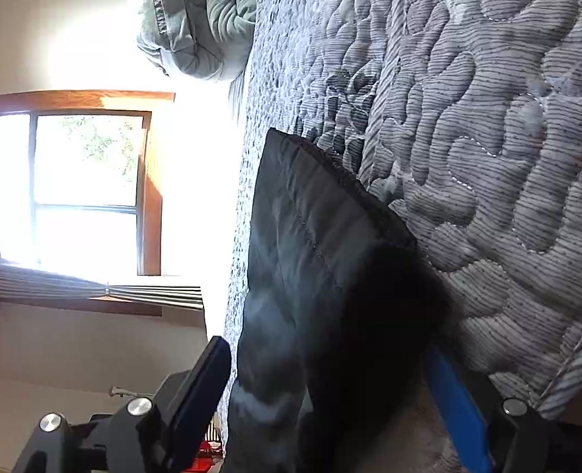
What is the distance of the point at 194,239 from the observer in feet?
7.535

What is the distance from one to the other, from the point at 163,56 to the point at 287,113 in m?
0.952

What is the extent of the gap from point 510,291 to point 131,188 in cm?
243.6

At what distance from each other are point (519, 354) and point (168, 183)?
2267 millimetres

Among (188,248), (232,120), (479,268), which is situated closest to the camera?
(479,268)

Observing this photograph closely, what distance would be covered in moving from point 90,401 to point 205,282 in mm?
1898

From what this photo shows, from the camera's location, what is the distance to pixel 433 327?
115 millimetres

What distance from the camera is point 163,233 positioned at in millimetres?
2242

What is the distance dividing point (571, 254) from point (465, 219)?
0.043 m

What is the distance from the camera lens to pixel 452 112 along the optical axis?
0.350 feet

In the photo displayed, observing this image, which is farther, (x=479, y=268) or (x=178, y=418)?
(x=479, y=268)

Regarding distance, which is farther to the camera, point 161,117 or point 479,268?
point 161,117

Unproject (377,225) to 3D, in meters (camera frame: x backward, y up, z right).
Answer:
(-0.108, 0.004, 0.028)

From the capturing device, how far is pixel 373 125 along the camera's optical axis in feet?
0.548

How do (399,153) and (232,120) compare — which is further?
(232,120)

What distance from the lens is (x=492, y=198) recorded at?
92mm

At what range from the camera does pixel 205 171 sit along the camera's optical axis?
2.145 meters

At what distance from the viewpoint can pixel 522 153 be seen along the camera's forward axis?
0.079 meters

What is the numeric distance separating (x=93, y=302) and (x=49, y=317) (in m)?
0.490

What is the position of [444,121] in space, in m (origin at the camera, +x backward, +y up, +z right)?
(-0.112, 0.045, 0.057)

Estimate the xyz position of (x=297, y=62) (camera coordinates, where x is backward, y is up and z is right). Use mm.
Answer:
(-292, 168, 3)

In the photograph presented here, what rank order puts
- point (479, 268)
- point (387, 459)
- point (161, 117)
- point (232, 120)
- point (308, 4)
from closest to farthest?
point (479, 268) < point (387, 459) < point (308, 4) < point (232, 120) < point (161, 117)

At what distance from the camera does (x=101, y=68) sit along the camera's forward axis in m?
1.718
